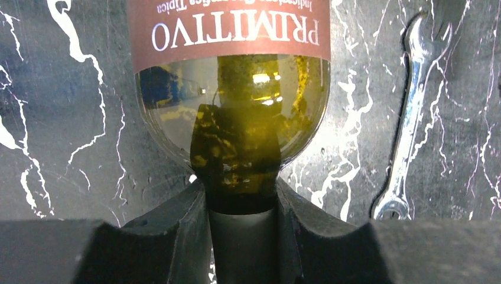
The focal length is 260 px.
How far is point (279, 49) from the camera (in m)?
0.071
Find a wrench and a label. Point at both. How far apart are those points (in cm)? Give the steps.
Wrench: pixel (426, 49), depth ≈ 18.6 cm
Label: pixel (181, 29), depth ≈ 6.9 cm
Difference in the image plane ≈ 15.6 cm
Depth difference = 18.6 - 6.9 = 11.7 cm
Distance = sqrt(difference in the image plane^2 + depth difference^2) = sqrt(15.6^2 + 11.7^2) = 19.5 cm
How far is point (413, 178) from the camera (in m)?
0.219
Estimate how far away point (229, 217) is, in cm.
9.5
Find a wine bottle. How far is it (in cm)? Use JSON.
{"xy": [232, 56], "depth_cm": 6.9}
